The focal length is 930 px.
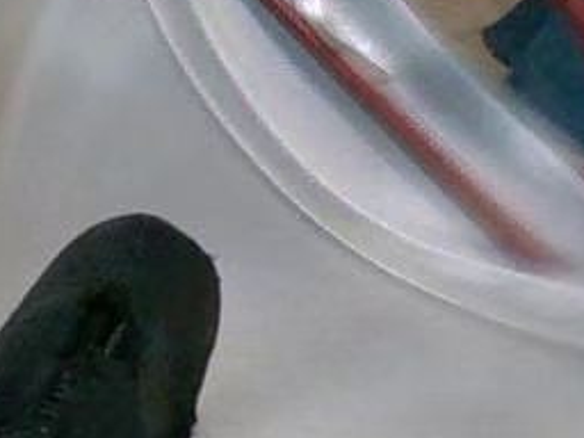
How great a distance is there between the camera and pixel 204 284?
0.340 ft

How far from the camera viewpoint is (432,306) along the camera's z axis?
219mm

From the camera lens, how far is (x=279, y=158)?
0.220 metres

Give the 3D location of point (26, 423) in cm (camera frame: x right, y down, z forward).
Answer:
(-1.8, 1.4, 6.7)

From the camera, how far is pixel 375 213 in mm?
215

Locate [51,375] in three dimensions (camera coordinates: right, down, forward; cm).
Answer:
(-1.8, 1.2, 7.1)

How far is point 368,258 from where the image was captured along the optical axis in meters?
0.221

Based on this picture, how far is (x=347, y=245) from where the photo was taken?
0.727 feet

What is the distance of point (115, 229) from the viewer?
0.100 meters

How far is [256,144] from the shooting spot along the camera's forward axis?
0.222 m

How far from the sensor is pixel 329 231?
22.3cm
